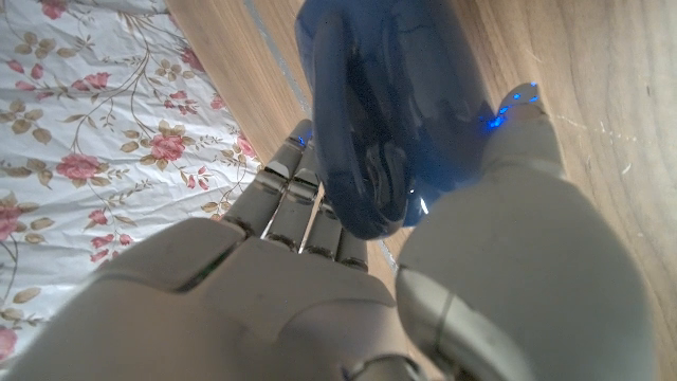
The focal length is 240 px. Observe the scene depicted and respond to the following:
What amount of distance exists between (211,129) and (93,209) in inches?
9.32

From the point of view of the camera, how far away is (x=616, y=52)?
14.9 cm

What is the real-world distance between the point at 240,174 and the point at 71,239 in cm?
28.1

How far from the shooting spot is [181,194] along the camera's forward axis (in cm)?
47.4

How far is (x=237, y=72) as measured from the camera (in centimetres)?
44.2

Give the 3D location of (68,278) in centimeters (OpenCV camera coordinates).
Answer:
(-42.4, 11.4, 36.6)

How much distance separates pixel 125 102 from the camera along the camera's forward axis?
0.448 metres

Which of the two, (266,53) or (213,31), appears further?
(213,31)

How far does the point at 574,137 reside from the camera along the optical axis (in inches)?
7.10

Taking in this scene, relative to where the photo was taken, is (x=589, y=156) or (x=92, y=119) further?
(x=92, y=119)

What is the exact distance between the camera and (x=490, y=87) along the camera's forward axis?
7.82 inches

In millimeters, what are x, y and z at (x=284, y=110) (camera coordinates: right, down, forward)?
(-100, -140, 405)

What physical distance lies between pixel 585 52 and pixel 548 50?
0.066ft

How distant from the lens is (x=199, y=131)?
1.664ft

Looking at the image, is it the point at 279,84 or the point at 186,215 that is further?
the point at 186,215

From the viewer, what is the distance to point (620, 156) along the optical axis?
0.556 ft

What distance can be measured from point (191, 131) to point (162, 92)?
87 millimetres
